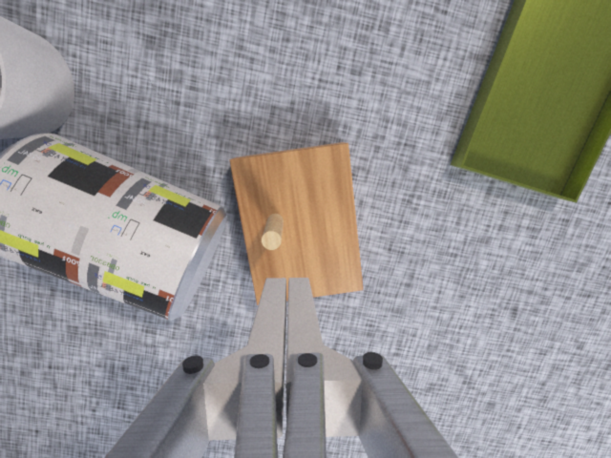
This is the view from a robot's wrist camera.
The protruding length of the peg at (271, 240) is 4.3 centimeters.
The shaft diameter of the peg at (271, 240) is 1.0 centimeters.
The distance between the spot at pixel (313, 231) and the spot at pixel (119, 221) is 10.9 centimeters.
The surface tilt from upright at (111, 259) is 89 deg.
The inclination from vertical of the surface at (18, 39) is 4 deg.
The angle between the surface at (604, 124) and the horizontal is 90 deg.
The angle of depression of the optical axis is 75 deg.
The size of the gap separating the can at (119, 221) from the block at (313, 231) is 0.8 centimeters.
